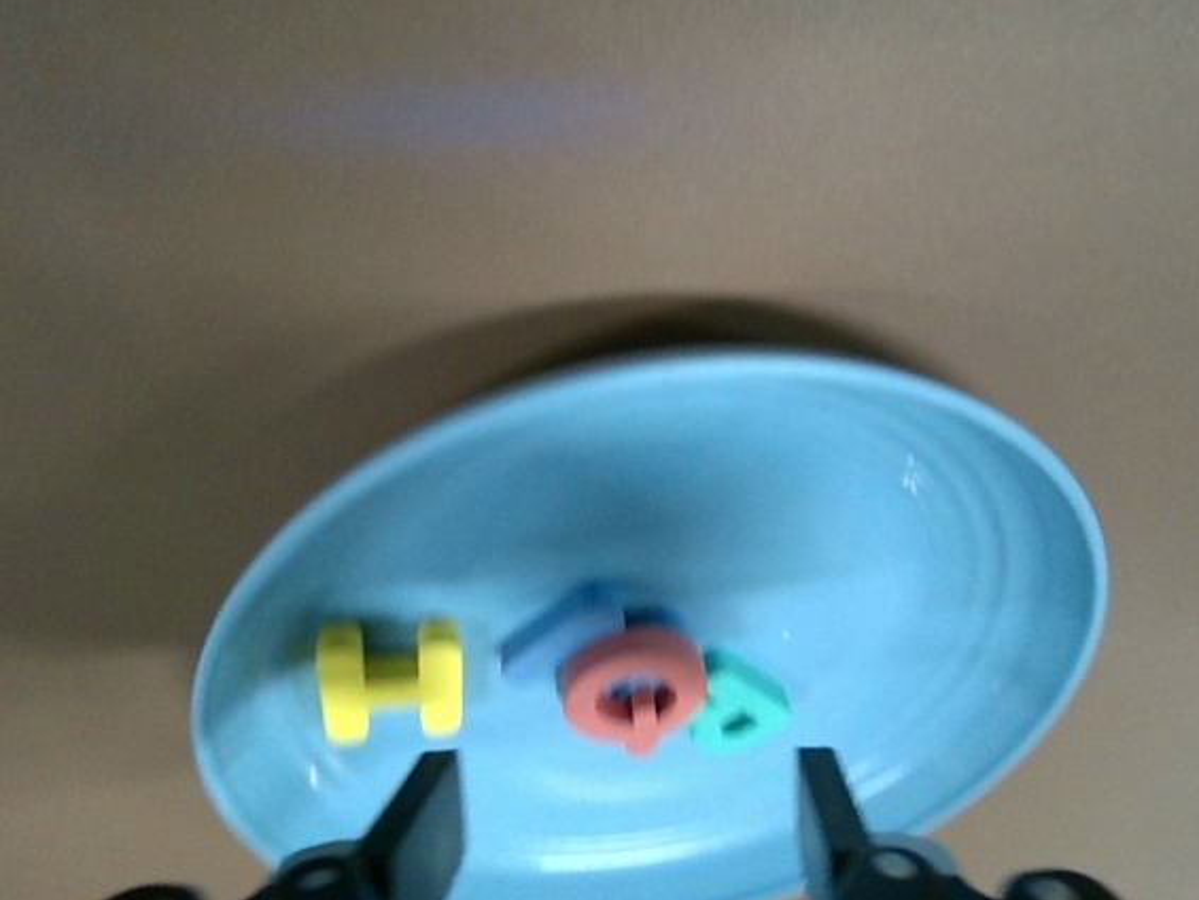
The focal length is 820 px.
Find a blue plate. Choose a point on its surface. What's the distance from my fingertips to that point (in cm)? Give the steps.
Where the fingertips would meet: at (629, 778), depth ≈ 16.4 cm
Blue plate: at (845, 523), depth ≈ 18.0 cm
Forward = object depth − fingertip depth = 18.0 − 16.4 = 1.6 cm
Right of the fingertips ≈ 4.6 cm
Down from the fingertips ≈ -5.0 cm
Distance = √(forward² + right² + down²) = √(1.6² + 4.6² + (-5.0)²) = 7.0 cm
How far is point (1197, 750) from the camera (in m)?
0.299
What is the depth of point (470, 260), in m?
0.132
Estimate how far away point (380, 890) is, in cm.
11.7
